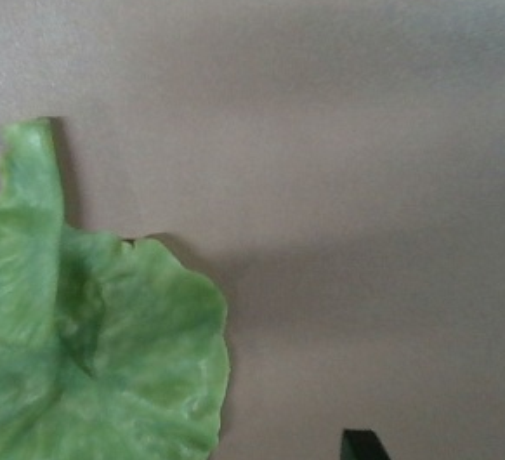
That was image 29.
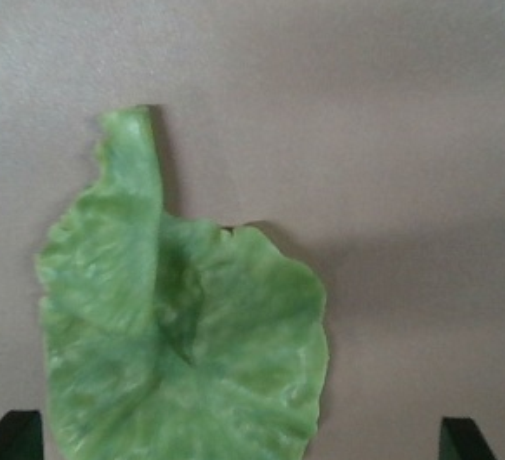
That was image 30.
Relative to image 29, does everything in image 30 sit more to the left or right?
Right.
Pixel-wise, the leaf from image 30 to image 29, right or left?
Left.
